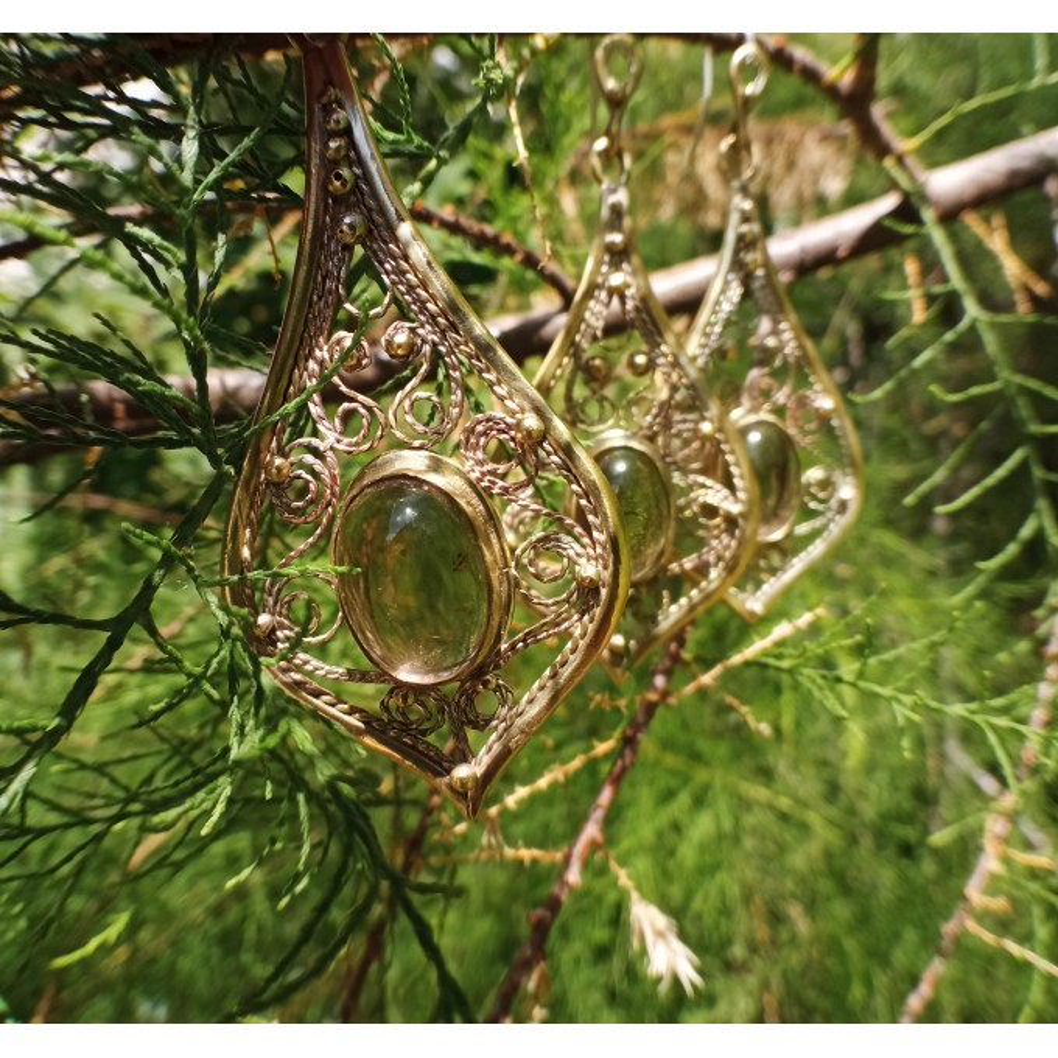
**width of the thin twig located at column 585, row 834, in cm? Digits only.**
0.2

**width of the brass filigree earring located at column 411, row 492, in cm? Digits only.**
2.4

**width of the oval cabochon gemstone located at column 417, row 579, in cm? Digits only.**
1.1

